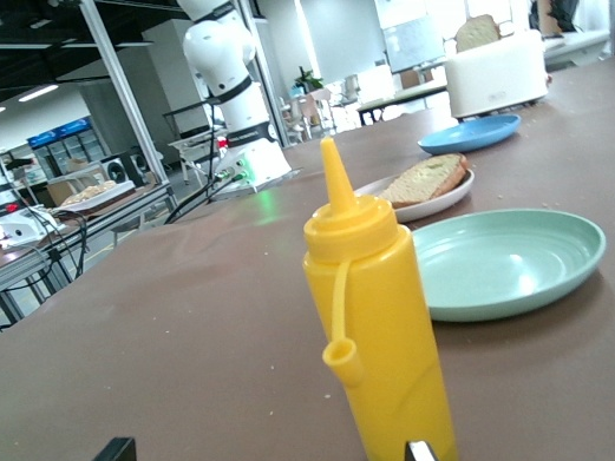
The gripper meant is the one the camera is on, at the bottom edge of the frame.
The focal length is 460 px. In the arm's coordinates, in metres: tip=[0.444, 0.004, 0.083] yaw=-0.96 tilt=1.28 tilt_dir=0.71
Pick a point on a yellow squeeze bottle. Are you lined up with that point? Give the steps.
Yellow squeeze bottle: at (361, 264)
Spot straight below the gripper: below the image
Offset right in the image ≈ 0.049 m
Offset up in the image ≈ 0.037 m
Image right, in the arm's axes = (cos(yaw), sin(yaw)) = (cos(-0.96), sin(-0.96)) = (0.574, -0.819)
Image up, in the arm's axes = (-sin(yaw), cos(yaw)) = (0.819, 0.574)
Move = offset right * image right + offset up * image up = 0.049 * (0.574, -0.819) + 0.037 * (0.819, 0.574) = (0.058, -0.019) m
New position = tip + move = (0.444, 0.004) + (0.058, -0.019) = (0.502, -0.015) m
Length of the move = sqrt(0.058^2 + (-0.019)^2) = 0.061 m
Lined up (within 0.02 m)? 0.061 >= 0.02, so no
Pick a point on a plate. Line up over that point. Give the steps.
Plate: at (499, 264)
Spot straight below the gripper: below the image
Offset right in the image ≈ 0.174 m
Offset up in the image ≈ 0.265 m
Image right, in the arm's axes = (cos(yaw), sin(yaw)) = (cos(-0.96), sin(-0.96)) = (0.574, -0.819)
Image up, in the arm's axes = (-sin(yaw), cos(yaw)) = (0.819, 0.574)
Move = offset right * image right + offset up * image up = 0.174 * (0.574, -0.819) + 0.265 * (0.819, 0.574) = (0.317, 0.010) m
New position = tip + move = (0.444, 0.004) + (0.317, 0.010) = (0.761, 0.014) m
Length of the move = sqrt(0.317^2 + 0.010^2) = 0.317 m
Lined up to begin with (within 0.02 m)? 0.317 >= 0.02, so no
